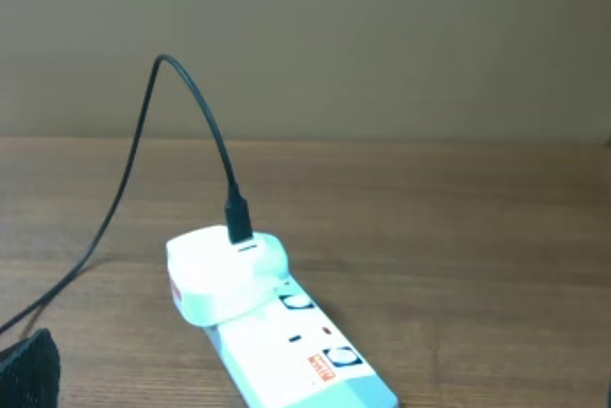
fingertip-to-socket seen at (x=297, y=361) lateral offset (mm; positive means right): -21
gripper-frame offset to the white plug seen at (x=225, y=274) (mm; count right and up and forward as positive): (-65, -128, 201)
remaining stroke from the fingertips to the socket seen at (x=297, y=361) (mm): 165
